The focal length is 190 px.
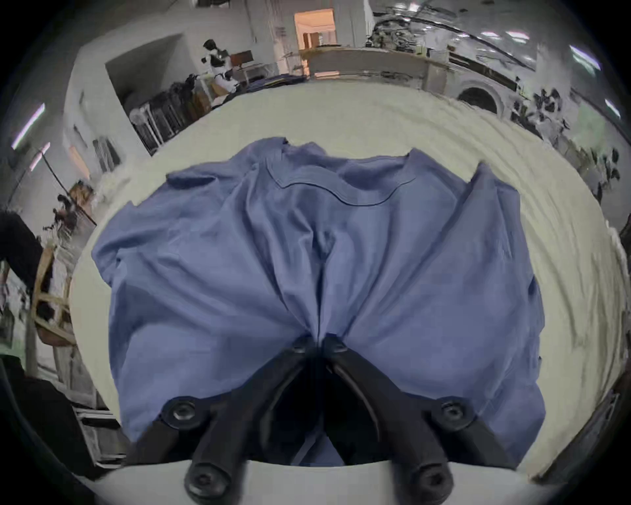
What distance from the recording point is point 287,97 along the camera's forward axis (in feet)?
1.208

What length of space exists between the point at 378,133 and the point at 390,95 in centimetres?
29.1

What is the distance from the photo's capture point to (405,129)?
22.5cm

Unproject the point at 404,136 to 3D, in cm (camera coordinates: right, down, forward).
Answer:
(12.6, -16.5, 21.3)

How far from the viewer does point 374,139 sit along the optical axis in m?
0.208

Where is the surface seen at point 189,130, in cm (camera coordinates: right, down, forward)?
(-35.2, -34.1, 37.0)

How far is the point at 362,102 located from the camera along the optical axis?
303 millimetres

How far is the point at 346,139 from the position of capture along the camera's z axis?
0.696ft

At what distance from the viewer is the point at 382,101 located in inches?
12.07

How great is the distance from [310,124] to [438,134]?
0.208 metres

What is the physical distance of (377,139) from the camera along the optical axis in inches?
8.18

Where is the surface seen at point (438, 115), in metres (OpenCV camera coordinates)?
(0.268, -0.300, 0.276)

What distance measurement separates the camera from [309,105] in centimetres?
30.4

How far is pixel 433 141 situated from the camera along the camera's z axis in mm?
208
